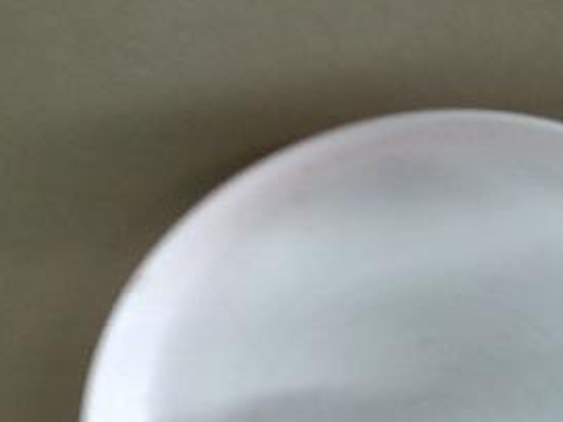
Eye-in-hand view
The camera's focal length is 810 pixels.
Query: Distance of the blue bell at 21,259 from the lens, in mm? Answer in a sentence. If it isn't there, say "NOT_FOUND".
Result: NOT_FOUND
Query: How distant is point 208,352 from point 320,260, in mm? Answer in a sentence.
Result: The estimated distance from point 208,352 to point 320,260 is 38 mm.
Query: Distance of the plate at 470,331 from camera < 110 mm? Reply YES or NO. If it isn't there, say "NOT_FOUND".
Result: NO
